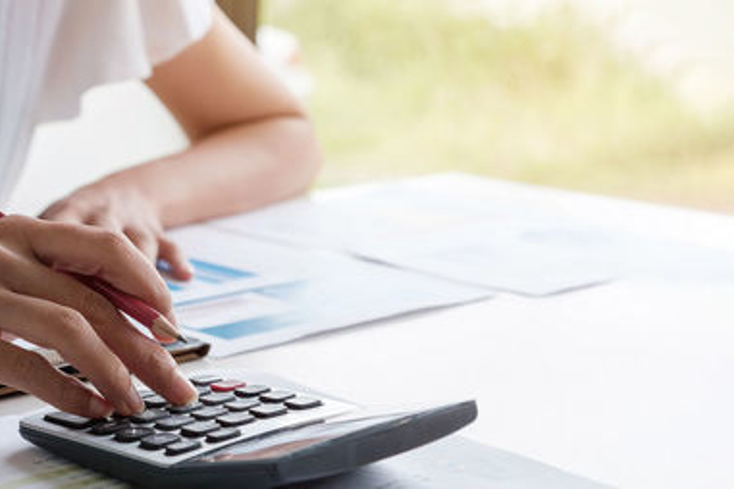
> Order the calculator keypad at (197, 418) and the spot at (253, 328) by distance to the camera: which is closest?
calculator keypad at (197, 418)
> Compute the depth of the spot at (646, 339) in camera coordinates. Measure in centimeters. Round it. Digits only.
111
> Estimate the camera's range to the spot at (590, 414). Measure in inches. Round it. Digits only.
39
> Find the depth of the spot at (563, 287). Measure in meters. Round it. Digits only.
1.21
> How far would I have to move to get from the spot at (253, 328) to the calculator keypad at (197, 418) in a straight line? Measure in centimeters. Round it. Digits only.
20
